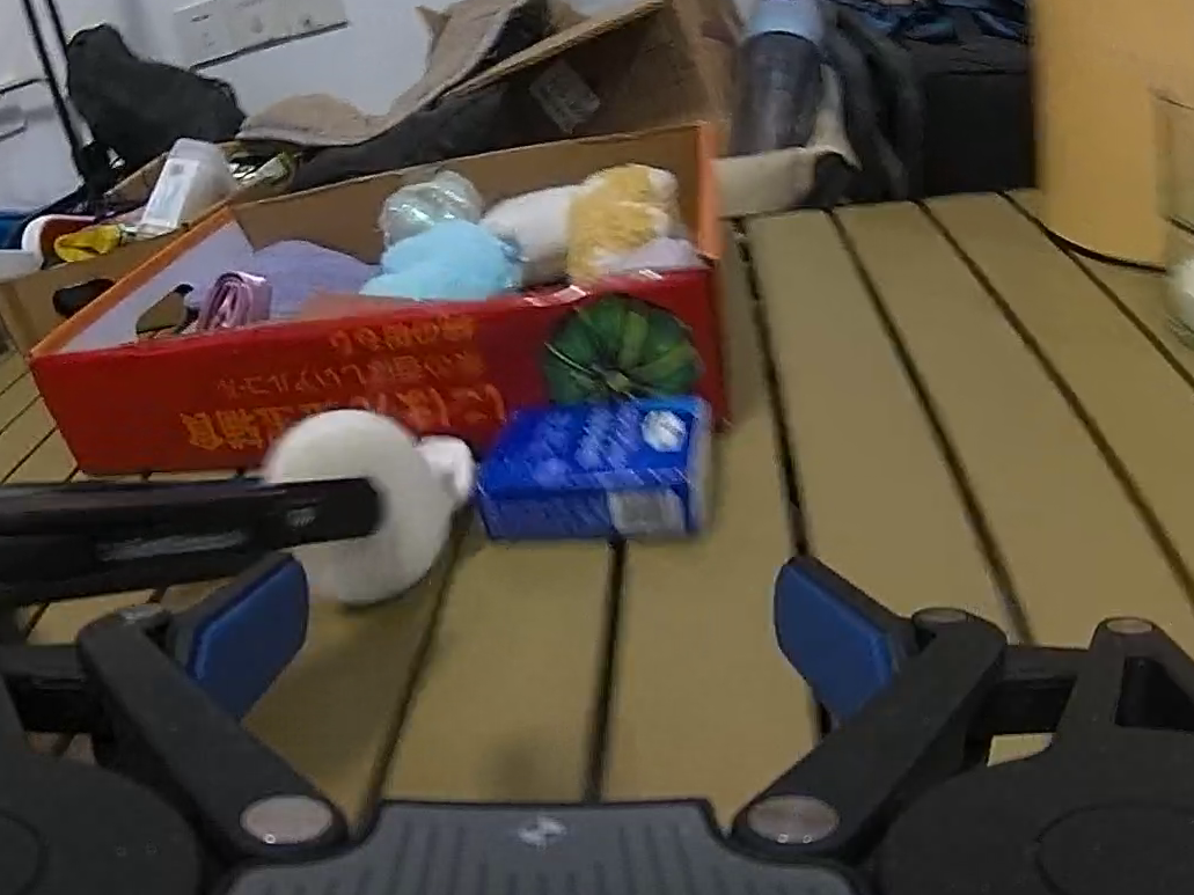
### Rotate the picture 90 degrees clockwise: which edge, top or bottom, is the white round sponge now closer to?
top

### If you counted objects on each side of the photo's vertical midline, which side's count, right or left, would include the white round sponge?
left

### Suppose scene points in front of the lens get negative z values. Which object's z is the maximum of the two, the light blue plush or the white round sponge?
the white round sponge

